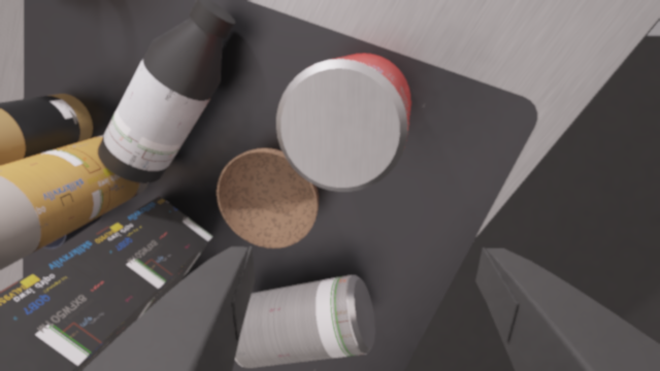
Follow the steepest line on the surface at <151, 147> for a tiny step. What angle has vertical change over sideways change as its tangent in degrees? About 39 degrees
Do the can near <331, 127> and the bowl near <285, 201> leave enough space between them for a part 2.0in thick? No
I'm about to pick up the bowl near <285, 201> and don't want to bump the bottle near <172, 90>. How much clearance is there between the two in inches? About 1.7in
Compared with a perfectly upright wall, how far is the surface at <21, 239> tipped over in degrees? About 0 degrees
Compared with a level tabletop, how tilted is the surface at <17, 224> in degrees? About 90 degrees
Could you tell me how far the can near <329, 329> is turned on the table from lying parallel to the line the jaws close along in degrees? About 19 degrees
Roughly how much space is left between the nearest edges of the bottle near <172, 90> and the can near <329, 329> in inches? About 5.2in
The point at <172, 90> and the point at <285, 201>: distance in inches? About 5.2in
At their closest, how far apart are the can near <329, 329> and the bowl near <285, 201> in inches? About 1.7in
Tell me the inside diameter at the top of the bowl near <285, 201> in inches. About 3.3in
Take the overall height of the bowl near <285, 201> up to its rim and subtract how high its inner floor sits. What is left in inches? About 1.2in
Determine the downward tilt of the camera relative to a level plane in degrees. About 67 degrees
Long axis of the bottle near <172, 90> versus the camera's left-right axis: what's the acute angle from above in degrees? About 52 degrees
